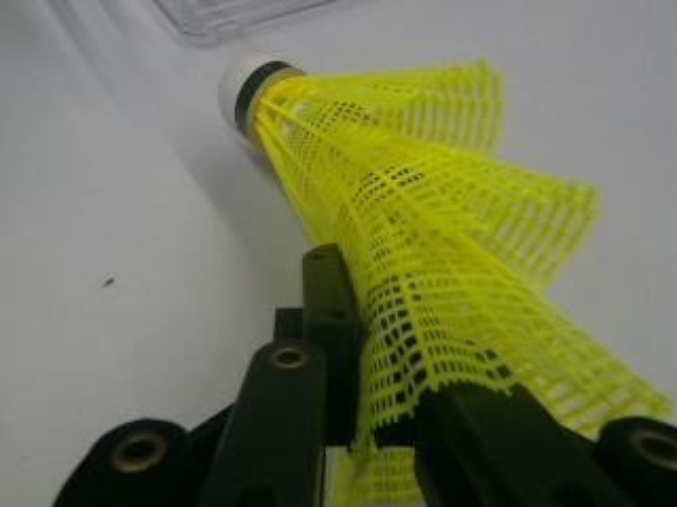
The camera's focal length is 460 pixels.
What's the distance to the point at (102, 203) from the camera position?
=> about 0.145 m
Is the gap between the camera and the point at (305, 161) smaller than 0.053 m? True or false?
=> false
